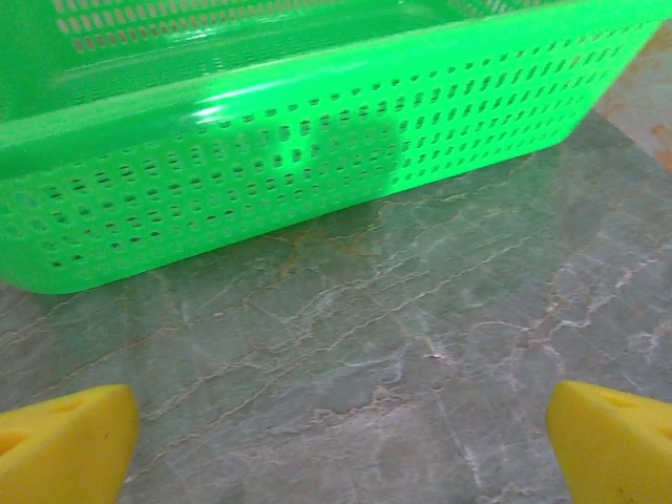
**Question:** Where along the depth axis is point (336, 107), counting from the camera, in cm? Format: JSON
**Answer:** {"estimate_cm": 13.1}

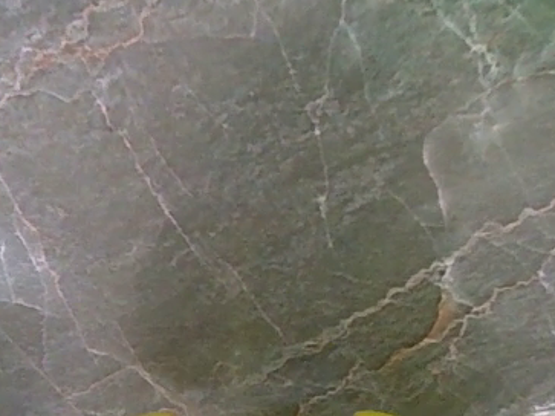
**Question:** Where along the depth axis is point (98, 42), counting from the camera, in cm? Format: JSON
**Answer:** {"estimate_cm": 9.3}

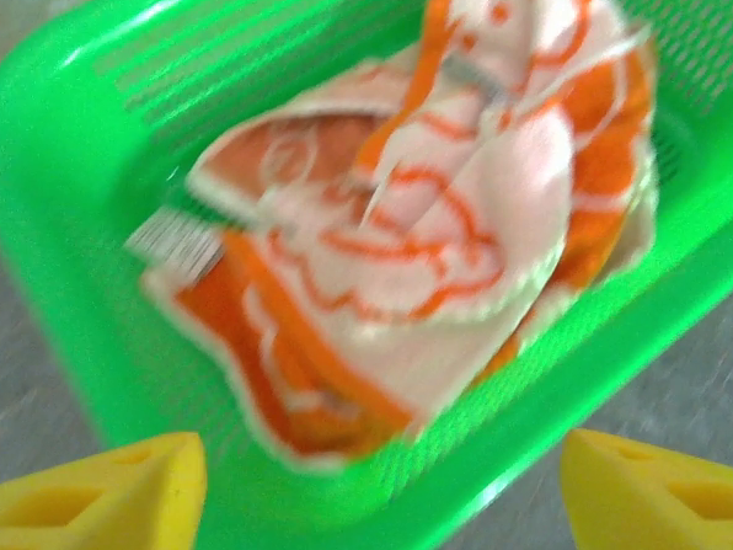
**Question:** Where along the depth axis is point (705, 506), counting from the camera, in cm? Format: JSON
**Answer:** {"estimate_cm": 7.0}

